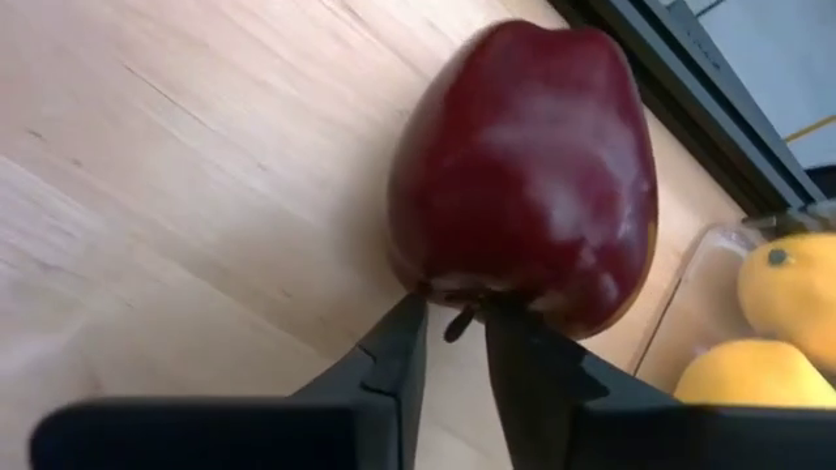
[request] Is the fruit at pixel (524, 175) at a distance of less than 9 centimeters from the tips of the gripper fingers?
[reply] Yes
